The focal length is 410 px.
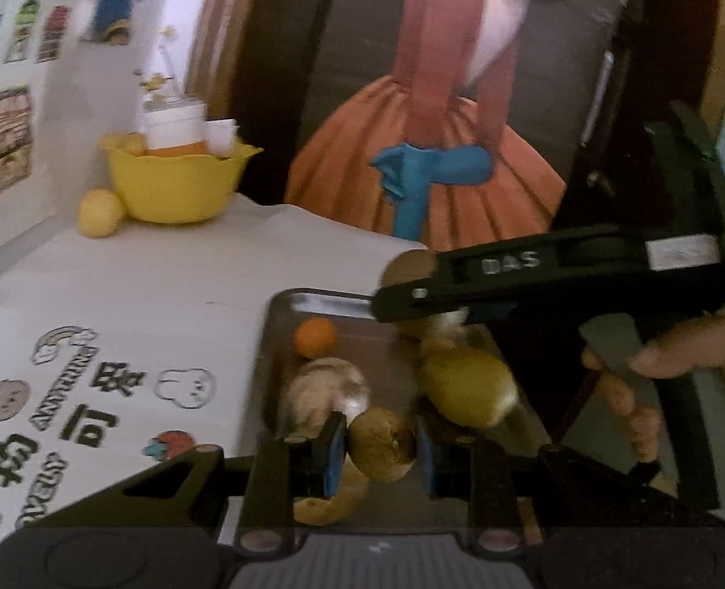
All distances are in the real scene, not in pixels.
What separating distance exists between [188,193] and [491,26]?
0.67 m

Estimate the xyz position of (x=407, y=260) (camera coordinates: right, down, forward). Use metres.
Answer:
(0.026, -0.020, 0.233)

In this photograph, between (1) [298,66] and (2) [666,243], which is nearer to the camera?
(2) [666,243]

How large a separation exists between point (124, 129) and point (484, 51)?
2.211ft

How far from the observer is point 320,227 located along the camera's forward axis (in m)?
0.59

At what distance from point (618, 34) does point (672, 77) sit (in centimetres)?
16.5

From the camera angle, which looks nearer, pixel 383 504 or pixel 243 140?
pixel 383 504

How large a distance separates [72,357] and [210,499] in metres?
0.24

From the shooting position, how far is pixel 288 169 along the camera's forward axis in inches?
31.88

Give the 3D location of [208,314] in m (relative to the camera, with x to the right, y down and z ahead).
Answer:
(-0.132, 0.016, 0.330)

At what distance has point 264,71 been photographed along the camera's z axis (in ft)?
2.32

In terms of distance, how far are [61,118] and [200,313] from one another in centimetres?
29.7

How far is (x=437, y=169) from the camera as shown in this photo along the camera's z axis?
81.5 centimetres

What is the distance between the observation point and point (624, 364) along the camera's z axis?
0.16m

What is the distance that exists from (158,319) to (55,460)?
0.517ft

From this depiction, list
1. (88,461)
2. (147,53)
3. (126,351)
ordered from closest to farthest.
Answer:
(88,461)
(126,351)
(147,53)

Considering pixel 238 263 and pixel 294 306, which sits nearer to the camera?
pixel 294 306

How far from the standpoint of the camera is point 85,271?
1.099 feet

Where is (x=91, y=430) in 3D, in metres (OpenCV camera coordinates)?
(-0.162, 0.077, 0.191)

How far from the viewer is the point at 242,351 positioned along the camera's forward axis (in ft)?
0.98

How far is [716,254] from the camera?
11.5 cm

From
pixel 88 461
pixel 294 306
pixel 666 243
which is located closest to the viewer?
pixel 666 243

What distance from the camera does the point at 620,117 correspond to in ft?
2.44
